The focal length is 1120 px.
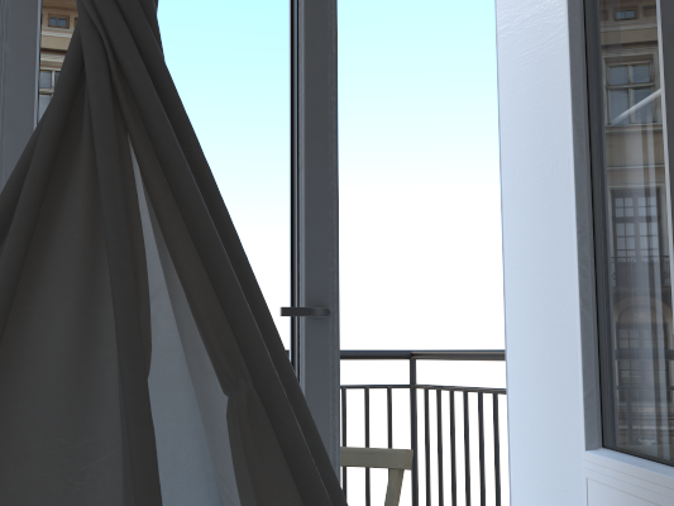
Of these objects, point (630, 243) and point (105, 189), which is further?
point (630, 243)

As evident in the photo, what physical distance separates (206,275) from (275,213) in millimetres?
1004

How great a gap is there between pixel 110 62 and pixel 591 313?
141cm

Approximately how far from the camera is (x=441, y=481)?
4.28 m

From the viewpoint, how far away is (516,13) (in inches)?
106

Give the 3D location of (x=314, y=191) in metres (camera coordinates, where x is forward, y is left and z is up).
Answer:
(2.10, 0.04, 0.12)

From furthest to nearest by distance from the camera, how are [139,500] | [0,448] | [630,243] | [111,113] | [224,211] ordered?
[630,243] > [224,211] > [111,113] > [0,448] > [139,500]

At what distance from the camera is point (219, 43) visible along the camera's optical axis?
2061 mm

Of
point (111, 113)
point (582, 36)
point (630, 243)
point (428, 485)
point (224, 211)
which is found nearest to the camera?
point (111, 113)

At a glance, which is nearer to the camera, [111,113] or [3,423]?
[3,423]

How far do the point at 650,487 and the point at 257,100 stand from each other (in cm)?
96

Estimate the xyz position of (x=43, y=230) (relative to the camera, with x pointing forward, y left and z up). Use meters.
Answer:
(1.09, 0.29, 0.02)

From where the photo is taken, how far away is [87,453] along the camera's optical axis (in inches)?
40.6

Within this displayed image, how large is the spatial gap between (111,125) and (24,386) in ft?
0.86

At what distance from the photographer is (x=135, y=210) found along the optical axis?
3.53ft

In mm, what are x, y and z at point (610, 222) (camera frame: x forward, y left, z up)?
(2189, -525, 61)

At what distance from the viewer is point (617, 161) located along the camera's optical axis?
7.01 feet

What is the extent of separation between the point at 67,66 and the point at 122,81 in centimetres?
6

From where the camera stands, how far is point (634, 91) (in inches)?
80.3

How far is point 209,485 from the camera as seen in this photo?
1321mm

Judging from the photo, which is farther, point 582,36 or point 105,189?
point 582,36

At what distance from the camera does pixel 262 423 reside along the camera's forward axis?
1050mm

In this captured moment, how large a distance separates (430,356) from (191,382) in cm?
311
